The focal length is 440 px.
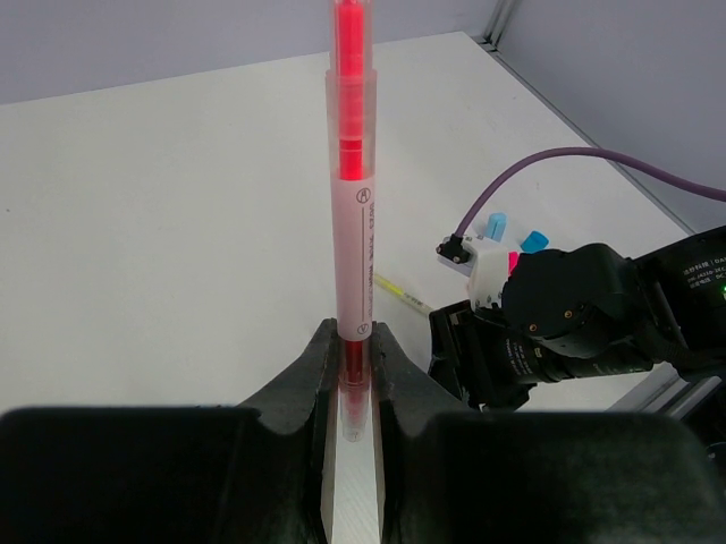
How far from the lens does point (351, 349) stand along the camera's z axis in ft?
0.394

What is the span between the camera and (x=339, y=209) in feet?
0.315

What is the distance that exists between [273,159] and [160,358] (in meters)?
0.306

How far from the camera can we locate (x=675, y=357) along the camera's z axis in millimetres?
261

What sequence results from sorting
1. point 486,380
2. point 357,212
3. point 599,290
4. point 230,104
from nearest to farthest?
point 357,212
point 599,290
point 486,380
point 230,104

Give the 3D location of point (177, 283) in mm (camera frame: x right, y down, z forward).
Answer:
(-201, 8, 474)

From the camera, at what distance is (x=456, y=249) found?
370 millimetres

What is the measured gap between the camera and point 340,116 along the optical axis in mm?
85

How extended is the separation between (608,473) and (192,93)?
728 mm

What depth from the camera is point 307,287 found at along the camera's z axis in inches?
19.74

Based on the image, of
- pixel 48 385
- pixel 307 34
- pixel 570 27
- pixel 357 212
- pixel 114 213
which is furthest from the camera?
pixel 570 27

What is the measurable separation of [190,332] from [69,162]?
11.21 inches

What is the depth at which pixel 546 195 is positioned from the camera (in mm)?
664

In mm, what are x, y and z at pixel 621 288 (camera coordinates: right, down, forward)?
(136, 7, 233)

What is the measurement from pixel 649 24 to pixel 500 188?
380mm

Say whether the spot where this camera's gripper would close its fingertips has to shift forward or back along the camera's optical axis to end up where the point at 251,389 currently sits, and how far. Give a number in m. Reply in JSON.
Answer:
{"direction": "forward", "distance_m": 0.278}

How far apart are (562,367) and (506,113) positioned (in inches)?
22.63

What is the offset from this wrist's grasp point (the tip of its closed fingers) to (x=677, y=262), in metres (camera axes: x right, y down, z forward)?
(0.197, -0.028, 0.124)

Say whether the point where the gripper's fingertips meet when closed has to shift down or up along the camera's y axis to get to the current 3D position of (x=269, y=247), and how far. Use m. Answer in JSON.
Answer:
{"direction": "up", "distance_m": 0.053}

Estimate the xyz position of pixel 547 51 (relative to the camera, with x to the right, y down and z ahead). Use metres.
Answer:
(0.358, -0.441, 0.859)

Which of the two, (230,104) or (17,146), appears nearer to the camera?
(17,146)

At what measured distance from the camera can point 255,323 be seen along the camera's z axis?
0.465m

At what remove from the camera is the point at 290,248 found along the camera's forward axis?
0.526 m

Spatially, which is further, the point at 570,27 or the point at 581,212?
the point at 570,27

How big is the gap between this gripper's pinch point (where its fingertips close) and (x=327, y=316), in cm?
34.0

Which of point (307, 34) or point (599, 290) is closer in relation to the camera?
point (599, 290)

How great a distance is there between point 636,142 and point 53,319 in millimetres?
910
